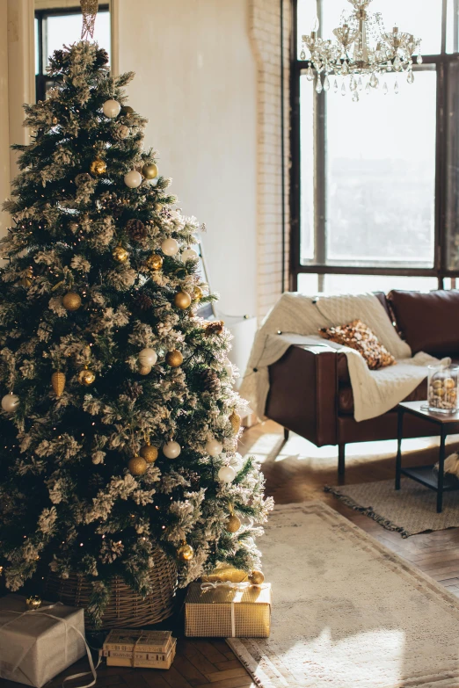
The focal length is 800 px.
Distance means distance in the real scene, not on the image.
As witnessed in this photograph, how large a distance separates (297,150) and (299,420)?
2.72m

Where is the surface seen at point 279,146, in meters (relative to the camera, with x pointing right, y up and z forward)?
(0.38, 1.53, 6.20)

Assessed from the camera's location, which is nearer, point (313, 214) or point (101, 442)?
point (101, 442)

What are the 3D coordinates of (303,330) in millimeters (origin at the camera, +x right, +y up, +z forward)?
(451, 80, 4863)

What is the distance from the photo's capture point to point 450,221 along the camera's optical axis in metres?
6.01

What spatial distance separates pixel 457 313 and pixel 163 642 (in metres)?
3.40

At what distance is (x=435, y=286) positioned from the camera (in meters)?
6.11

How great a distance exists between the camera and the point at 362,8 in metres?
4.32

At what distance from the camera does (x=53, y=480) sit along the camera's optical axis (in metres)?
2.50

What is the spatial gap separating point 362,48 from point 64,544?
3145 mm

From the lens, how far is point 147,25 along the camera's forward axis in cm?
459

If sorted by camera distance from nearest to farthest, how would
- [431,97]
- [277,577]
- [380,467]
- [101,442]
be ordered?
[101,442]
[277,577]
[380,467]
[431,97]

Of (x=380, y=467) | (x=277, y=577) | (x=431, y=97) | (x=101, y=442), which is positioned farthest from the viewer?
(x=431, y=97)

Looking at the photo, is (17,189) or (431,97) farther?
(431,97)

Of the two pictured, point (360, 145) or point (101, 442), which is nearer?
point (101, 442)

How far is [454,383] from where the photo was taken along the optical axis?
383 centimetres

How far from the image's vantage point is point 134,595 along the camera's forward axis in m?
2.65

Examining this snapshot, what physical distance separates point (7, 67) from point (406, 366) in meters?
2.70

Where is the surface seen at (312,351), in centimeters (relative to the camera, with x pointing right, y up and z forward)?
(45, -4, 430)

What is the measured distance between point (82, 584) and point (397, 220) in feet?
14.2

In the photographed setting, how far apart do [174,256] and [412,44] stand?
2373 millimetres

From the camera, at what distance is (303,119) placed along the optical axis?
6301 millimetres

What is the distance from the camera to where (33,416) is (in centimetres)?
254
